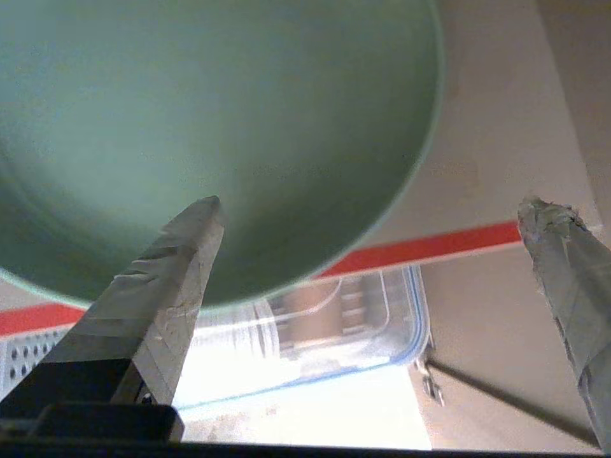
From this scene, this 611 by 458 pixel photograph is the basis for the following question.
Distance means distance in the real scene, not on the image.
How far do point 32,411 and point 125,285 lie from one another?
0.030m

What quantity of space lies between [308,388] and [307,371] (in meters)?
0.014

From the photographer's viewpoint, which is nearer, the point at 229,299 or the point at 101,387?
the point at 101,387

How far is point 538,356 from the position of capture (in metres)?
0.239

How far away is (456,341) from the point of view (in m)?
0.373

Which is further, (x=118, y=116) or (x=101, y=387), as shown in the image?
(x=118, y=116)

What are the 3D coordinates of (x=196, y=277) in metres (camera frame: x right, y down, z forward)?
(-0.026, 0.012, 0.104)

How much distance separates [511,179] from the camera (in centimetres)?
17.7

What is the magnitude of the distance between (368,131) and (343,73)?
0.106 ft

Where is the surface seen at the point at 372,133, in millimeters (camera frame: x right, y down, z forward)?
(29, -41, 174)

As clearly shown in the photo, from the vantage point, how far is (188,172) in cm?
17.9

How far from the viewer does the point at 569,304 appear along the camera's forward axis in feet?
0.289

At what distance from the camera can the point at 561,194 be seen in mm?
175

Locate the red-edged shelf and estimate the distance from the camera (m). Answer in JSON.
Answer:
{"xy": [436, 244], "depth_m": 0.173}

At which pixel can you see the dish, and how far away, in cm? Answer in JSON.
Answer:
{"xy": [182, 134], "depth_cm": 18.3}

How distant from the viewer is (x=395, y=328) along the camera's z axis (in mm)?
353

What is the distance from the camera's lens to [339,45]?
18.9 centimetres

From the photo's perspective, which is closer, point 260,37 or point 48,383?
point 48,383

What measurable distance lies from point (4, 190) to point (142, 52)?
0.265ft
